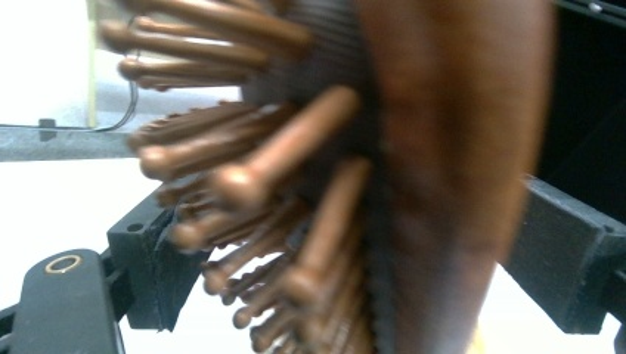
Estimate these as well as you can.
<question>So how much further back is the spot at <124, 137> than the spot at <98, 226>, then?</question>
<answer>109.0 cm</answer>
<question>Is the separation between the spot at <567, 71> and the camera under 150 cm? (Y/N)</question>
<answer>Y</answer>
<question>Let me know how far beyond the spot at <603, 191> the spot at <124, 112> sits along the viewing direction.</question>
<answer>50.2 cm</answer>
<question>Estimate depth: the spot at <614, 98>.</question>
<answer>84.6 cm</answer>
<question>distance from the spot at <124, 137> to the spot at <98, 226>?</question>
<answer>127.2 cm</answer>
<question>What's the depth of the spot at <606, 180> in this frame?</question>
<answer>86.8 cm</answer>
